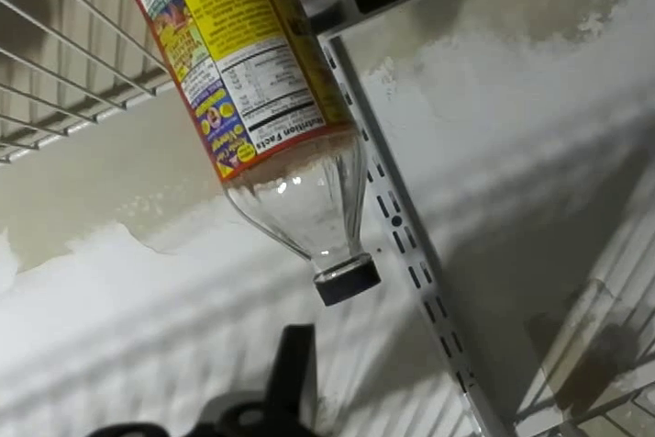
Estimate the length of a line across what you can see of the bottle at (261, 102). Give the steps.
Physical span ≈ 6.3 cm
Edges: (198, 132), (329, 71)
Span in the image = √((329 − 198)² + (132 − 71)²) = 145 px
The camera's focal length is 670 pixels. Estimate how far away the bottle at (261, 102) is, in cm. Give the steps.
Distance from the camera = focal length × physical span ÷ span in the image = 670 × 6.3 ÷ 145 = 29.1 cm
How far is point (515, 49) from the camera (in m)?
0.549
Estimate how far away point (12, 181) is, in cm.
54.9
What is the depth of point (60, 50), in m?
0.397
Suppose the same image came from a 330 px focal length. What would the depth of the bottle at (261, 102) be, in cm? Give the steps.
Distance from the camera = focal length × physical span ÷ span in the image = 330 × 6.3 ÷ 145 = 14.3 cm
